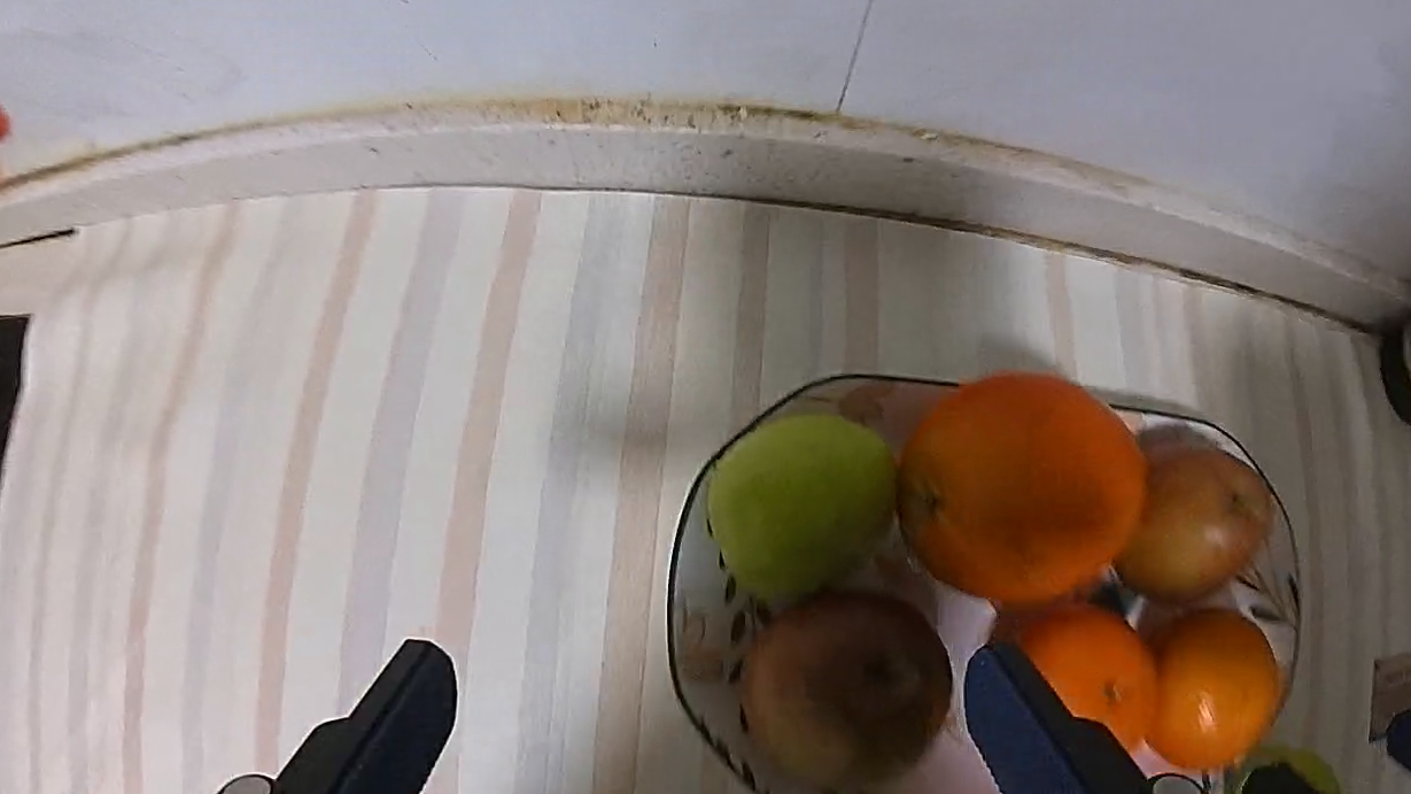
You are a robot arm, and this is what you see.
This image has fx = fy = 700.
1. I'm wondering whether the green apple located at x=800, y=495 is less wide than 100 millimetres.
yes
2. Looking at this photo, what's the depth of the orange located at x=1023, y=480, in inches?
7.0 inches
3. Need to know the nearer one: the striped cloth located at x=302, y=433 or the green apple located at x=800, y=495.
the green apple
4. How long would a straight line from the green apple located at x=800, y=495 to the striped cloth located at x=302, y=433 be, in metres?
0.200 metres
